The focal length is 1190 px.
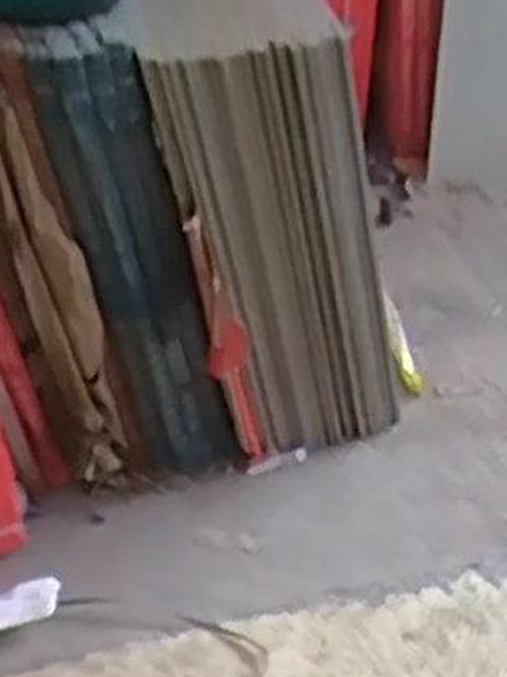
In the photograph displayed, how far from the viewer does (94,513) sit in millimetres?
1954

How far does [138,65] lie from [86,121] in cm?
10.7

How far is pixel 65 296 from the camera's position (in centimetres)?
176.5

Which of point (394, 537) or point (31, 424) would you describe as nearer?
point (394, 537)

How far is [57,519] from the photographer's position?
1.912 metres

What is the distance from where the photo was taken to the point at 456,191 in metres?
2.831

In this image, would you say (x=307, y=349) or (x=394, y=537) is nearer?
(x=394, y=537)

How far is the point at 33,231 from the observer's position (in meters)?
1.716

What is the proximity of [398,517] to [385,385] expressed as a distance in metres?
0.412

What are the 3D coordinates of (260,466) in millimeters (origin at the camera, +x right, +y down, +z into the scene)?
(13, 221, 2053)

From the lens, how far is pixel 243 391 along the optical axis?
197.0 cm

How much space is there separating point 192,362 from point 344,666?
0.581 metres

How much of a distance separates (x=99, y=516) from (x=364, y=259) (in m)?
0.618

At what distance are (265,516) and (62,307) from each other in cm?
44.7

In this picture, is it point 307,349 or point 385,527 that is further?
point 307,349

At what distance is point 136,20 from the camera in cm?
168.3

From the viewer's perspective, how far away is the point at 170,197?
174.0 cm

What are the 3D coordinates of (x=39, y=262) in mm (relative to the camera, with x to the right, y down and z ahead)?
(-300, -104, 1732)

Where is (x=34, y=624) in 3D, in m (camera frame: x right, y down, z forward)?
(-0.302, 0.394, 1.634)

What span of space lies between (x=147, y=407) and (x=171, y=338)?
0.154m

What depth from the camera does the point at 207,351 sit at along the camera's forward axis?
1907 millimetres
